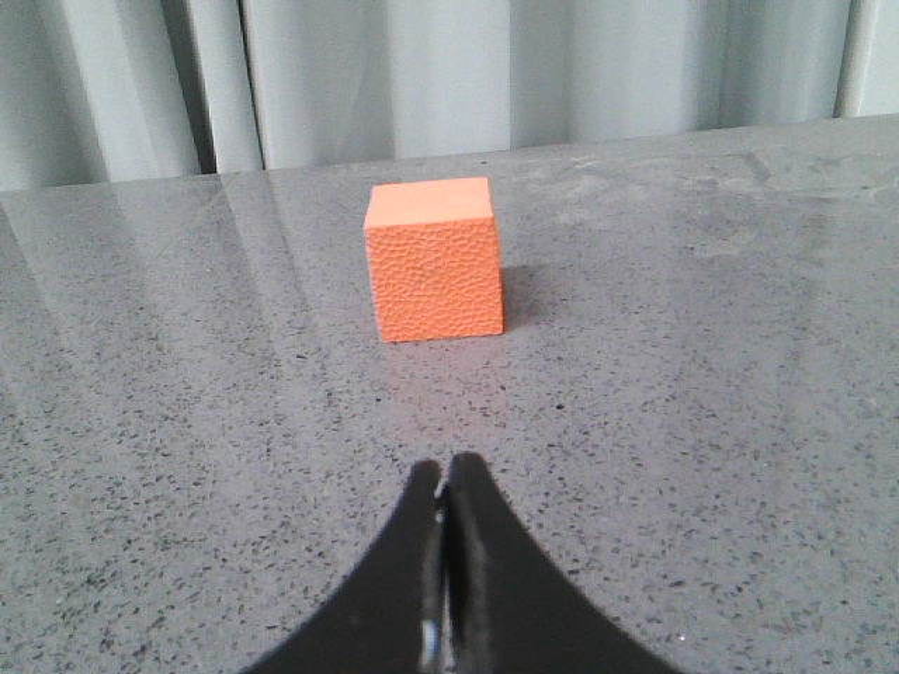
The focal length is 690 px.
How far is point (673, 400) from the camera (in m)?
0.270
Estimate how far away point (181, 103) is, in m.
0.633
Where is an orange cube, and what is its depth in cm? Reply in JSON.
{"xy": [431, 239], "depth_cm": 30.7}
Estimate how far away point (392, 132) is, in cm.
65.0
